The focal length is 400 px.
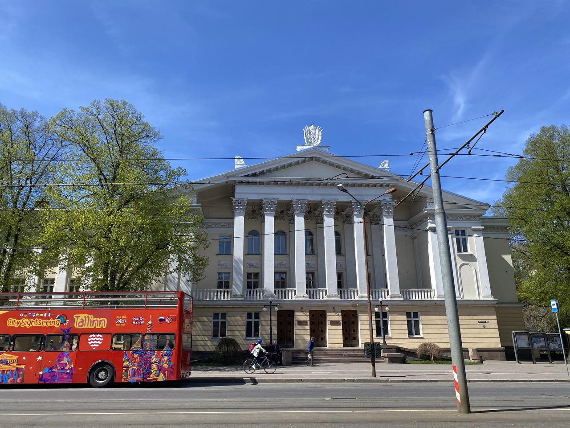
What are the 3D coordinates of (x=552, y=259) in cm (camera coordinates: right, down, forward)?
(1959, 331, 2906)

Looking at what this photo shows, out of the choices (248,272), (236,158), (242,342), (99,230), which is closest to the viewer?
(236,158)

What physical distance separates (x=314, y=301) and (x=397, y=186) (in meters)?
12.8

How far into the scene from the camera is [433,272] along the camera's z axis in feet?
109

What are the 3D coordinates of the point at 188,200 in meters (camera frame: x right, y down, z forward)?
(-6.49, -0.88, 26.62)

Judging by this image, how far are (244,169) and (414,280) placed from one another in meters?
18.3

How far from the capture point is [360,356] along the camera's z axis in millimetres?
28000

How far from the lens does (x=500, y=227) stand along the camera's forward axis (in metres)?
37.8

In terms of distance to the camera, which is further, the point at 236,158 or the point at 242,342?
the point at 242,342

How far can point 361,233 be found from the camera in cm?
3369

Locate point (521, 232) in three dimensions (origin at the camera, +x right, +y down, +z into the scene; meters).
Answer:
(19.71, 1.58, 33.09)

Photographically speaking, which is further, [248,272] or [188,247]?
[248,272]

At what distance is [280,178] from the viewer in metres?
32.9

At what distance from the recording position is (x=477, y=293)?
3316cm

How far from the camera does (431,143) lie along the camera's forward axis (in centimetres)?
1115

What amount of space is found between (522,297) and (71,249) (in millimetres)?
32158

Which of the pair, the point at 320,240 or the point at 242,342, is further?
the point at 320,240

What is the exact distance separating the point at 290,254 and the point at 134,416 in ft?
86.6

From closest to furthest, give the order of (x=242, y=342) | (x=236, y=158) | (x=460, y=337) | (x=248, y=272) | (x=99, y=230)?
(x=460, y=337)
(x=236, y=158)
(x=99, y=230)
(x=242, y=342)
(x=248, y=272)

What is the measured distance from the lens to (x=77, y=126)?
24.5 m

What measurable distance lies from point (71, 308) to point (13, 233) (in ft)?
39.2

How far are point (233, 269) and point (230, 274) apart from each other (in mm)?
2420

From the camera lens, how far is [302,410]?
9.91 meters
